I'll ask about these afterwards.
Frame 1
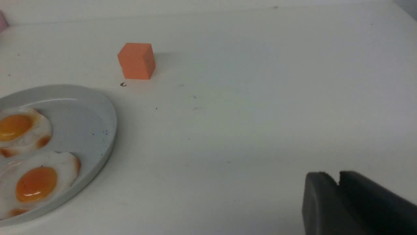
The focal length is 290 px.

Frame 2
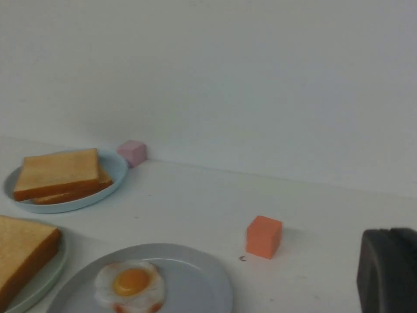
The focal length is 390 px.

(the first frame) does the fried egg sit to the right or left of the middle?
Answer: left
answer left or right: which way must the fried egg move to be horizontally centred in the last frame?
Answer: right
